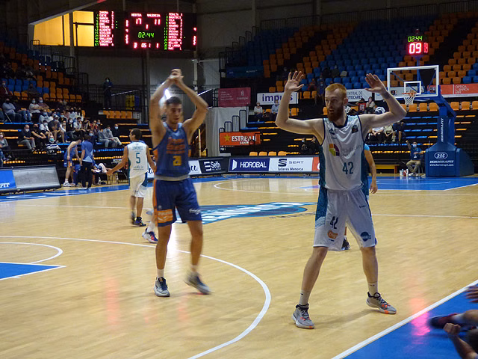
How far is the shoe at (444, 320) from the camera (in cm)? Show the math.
Edges: (429, 324), (455, 320)
Actual size across the line of sight ≈ 22.2 cm
Apparent size = sqrt((455 - 429)^2 + (324 - 320)^2) = 26 px
Focal length ≈ 870 px
Distance = focal length * actual size / apparent size = 870 * 22.2 / 26 = 742.8 cm
